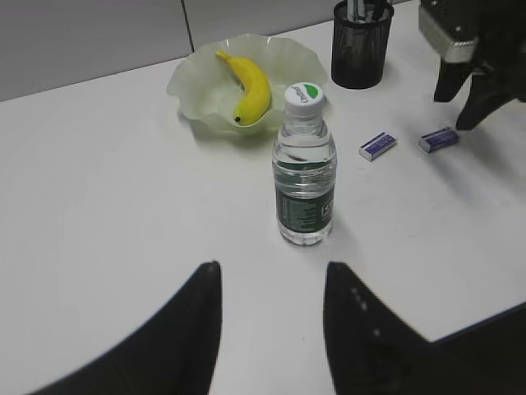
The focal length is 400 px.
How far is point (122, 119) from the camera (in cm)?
59.4
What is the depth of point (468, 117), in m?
0.400
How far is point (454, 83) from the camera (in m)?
0.409
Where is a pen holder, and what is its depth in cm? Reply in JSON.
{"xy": [361, 45], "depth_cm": 55.3}
